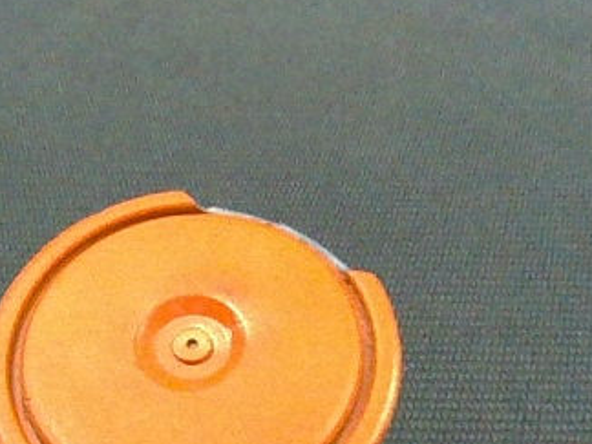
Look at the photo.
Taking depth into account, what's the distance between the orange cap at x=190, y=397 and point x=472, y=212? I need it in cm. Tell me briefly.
Straight line: 15.1 cm.
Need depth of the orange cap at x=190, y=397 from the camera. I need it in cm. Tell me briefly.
Maybe 7.1 cm.
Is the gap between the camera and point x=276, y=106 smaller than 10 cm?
No.
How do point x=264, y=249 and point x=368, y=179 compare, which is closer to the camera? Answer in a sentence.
It looks like point x=264, y=249 is nearer.
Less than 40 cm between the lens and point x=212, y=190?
Yes.
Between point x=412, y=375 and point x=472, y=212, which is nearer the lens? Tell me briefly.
Point x=412, y=375, by the look of it.
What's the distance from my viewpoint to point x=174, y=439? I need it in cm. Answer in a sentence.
The depth is 6.8 cm.
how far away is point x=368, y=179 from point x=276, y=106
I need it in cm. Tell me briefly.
Estimated: 4.1 cm.
